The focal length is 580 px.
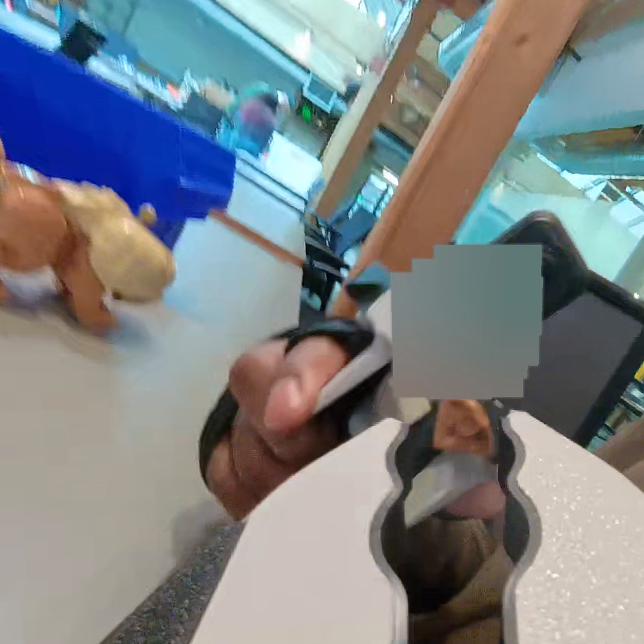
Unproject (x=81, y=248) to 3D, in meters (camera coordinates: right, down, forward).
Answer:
(-0.141, -0.035, 0.432)

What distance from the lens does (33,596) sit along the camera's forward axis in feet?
0.668

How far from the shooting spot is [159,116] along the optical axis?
2.252 feet

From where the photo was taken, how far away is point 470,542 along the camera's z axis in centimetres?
29.9

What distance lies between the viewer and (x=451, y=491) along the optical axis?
17.9 cm

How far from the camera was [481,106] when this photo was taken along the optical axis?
1.619 m

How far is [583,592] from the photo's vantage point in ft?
0.222

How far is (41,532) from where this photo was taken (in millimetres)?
235

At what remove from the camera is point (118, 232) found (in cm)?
42.5

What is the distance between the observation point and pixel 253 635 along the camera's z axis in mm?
71
